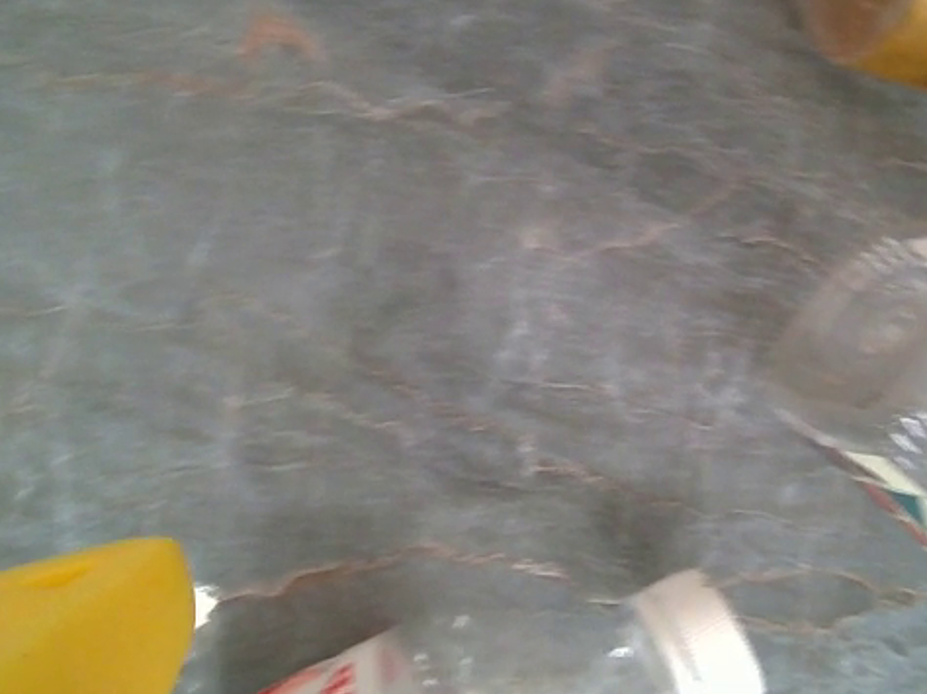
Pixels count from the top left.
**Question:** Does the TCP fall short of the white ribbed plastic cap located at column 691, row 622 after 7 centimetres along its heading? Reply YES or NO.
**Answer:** NO.

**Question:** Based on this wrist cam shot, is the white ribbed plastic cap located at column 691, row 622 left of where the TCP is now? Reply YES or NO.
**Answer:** NO.

